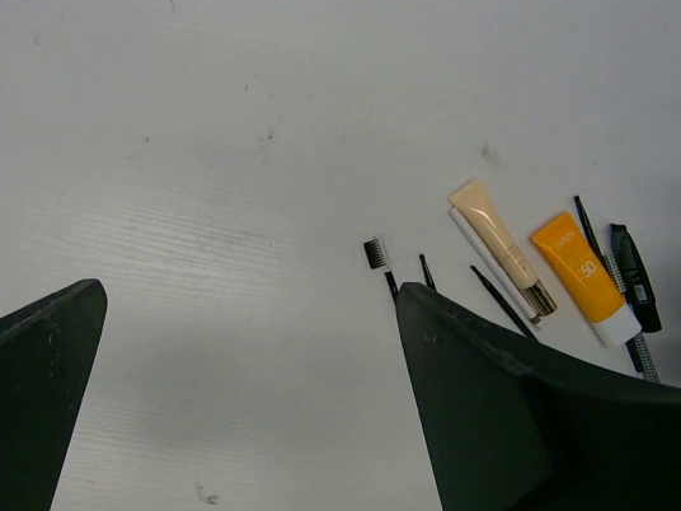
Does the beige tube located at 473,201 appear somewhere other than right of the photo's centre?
no

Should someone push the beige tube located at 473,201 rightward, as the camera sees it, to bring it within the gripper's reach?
no

